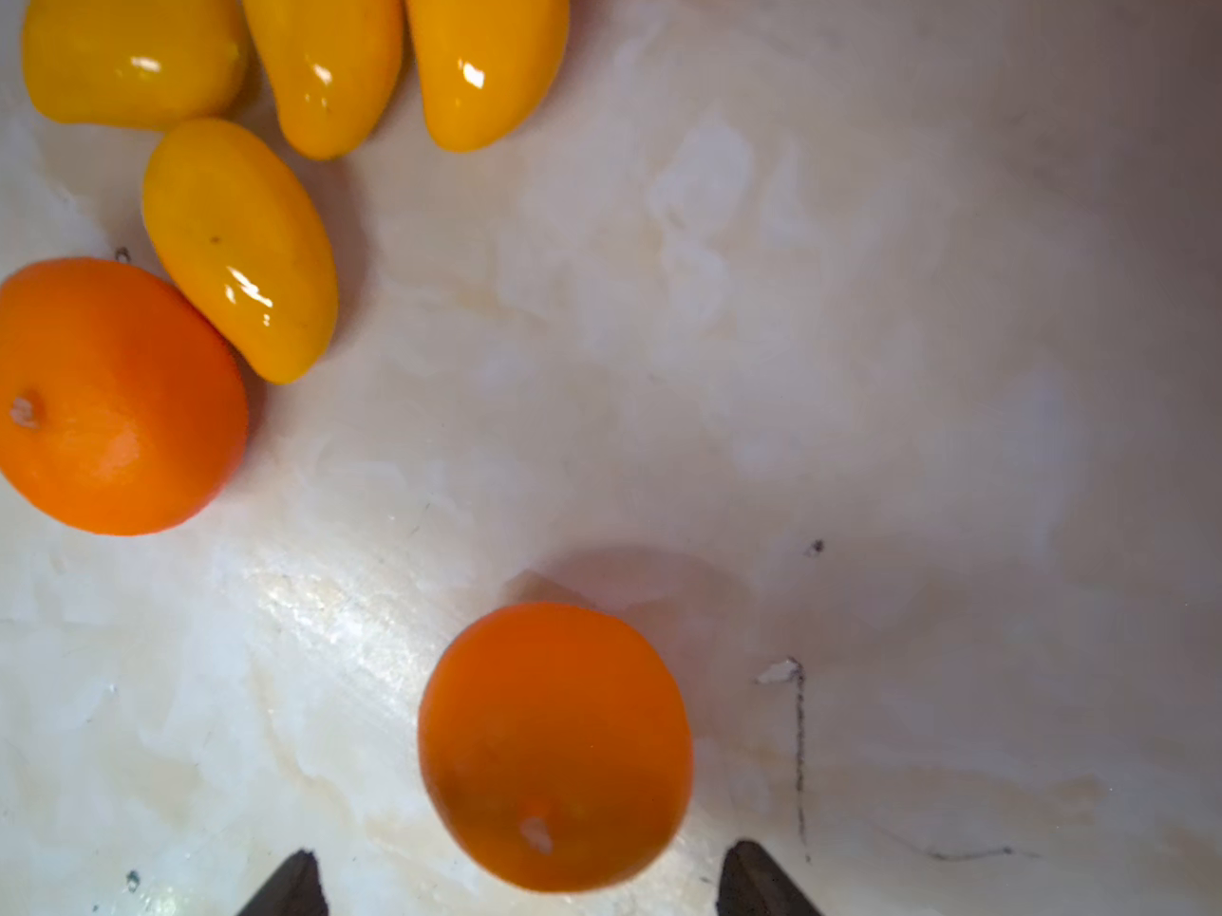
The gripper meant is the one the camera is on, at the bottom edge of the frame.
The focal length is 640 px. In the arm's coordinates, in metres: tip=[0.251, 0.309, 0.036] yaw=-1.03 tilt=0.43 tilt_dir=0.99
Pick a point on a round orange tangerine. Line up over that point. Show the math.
Round orange tangerine: at (556, 740)
Where the gripper would land: (529, 890)
Offset right in the picture ≈ 0.004 m
Offset up in the picture ≈ 0.022 m
Picture right, in the arm's axes = (cos(yaw), sin(yaw)) = (cos(-1.03), sin(-1.03)) = (0.515, -0.857)
Picture up, in the arm's axes = (-sin(yaw), cos(yaw)) = (0.857, 0.515)
Move = offset right · picture right + offset up · picture up = 0.004 · (0.515, -0.857) + 0.022 · (0.857, 0.515) = (0.021, 0.008) m
Target = tip + move = (0.251, 0.309) + (0.021, 0.008) = (0.272, 0.317) m
Distance to move = √(0.021² + 0.008²) = 0.022 m
Lined up to begin with (within 0.02 m)? 0.022 ≥ 0.02, so no
